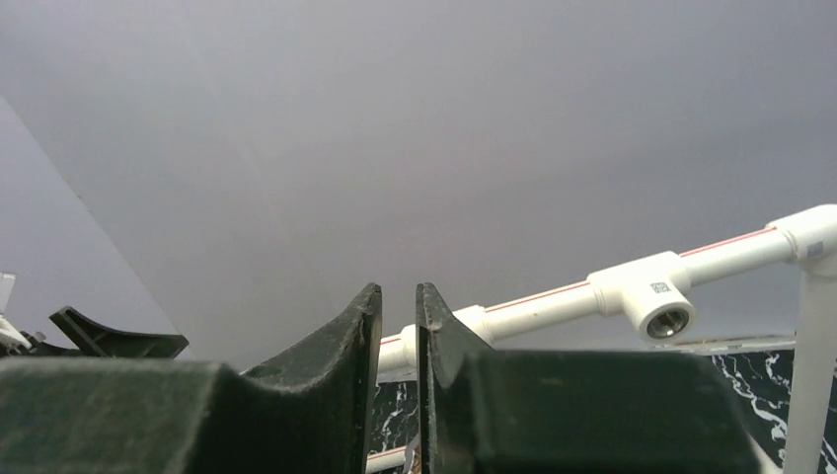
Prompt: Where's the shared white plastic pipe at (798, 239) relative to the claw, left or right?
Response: right

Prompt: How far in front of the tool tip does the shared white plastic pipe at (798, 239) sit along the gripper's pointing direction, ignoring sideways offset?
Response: 10.1 centimetres

